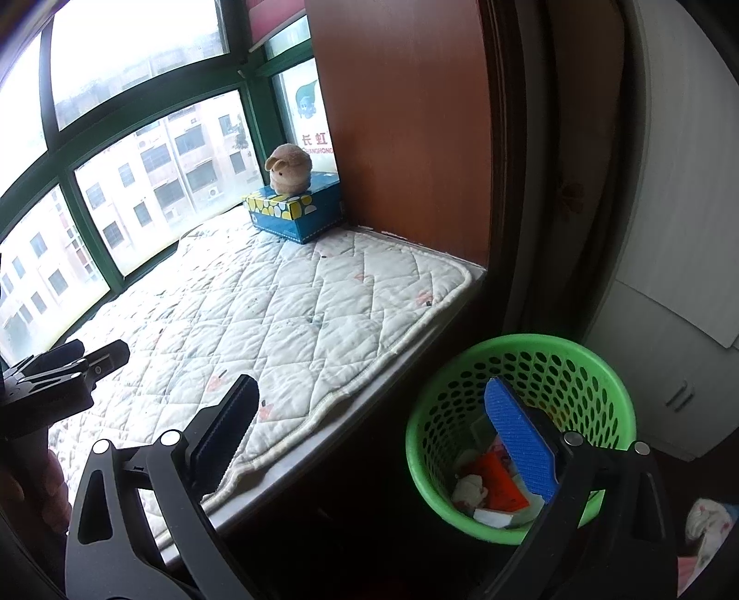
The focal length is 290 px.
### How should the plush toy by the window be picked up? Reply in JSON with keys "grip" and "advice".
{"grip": "gentle", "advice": "Close softly around its body and lift straight up so the box under it stays put."}

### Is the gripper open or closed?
The gripper is open, with its two fingers spread apart.

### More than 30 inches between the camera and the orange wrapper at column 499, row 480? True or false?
false

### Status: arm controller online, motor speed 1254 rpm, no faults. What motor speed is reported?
1254 rpm

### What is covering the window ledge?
A white quilted pad

